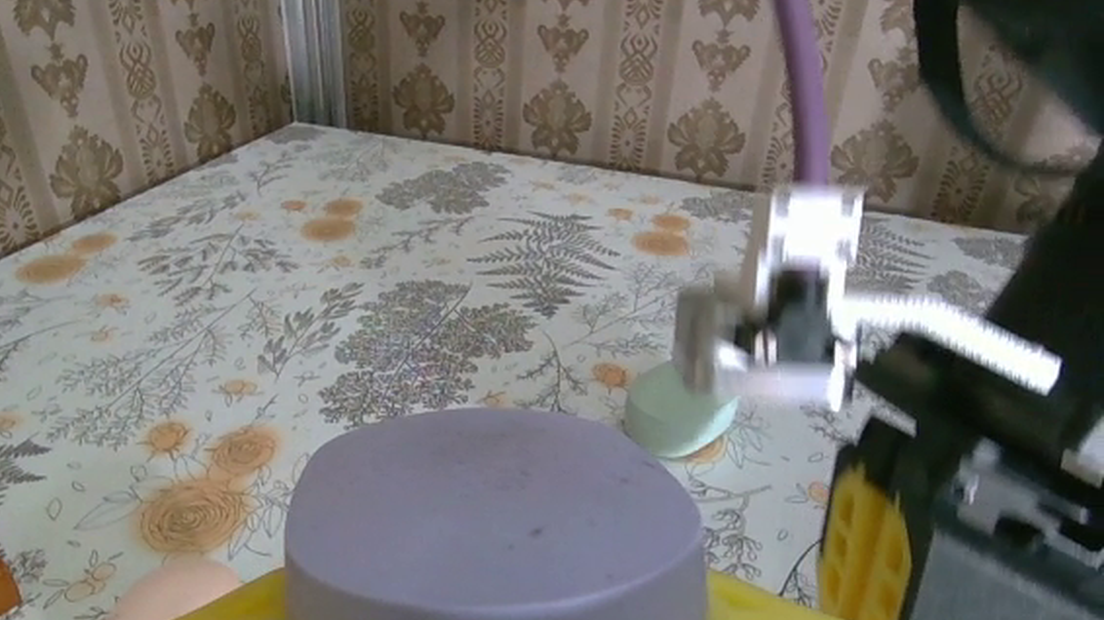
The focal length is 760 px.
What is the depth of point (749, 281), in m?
0.174
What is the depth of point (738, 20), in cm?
62.6
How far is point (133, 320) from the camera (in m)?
0.438
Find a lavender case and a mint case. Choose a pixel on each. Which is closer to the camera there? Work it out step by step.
Lavender case: pixel (496, 617), depth ≈ 5.3 cm
Mint case: pixel (677, 420), depth ≈ 33.5 cm
Compare the depths: 5.3 < 33.5
Closer to the camera: lavender case
